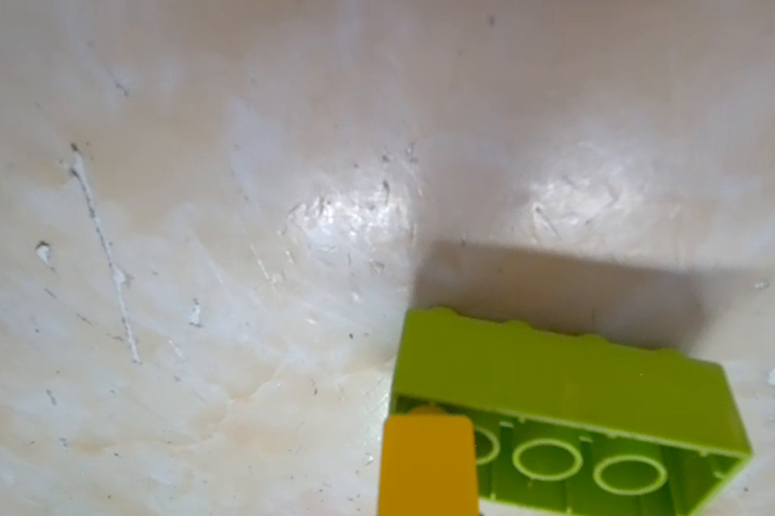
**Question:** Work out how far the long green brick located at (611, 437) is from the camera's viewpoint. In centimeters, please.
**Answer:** 10.4cm

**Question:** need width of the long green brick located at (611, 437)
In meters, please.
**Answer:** 0.035m

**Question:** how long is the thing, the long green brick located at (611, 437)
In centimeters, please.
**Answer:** 6.4cm

